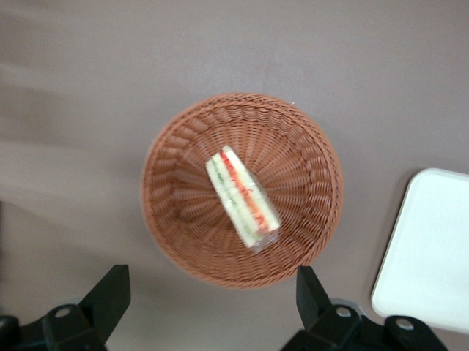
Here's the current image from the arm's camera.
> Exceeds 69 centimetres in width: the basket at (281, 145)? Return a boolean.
false
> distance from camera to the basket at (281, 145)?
Roughly 0.437 metres.
